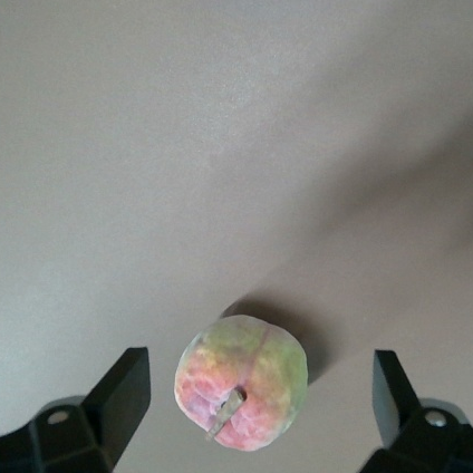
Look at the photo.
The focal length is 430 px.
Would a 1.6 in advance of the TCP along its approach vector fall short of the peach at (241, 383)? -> Yes
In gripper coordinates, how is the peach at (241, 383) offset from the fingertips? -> Left 0.6 in, then down 1.4 in, then forward 2.0 in
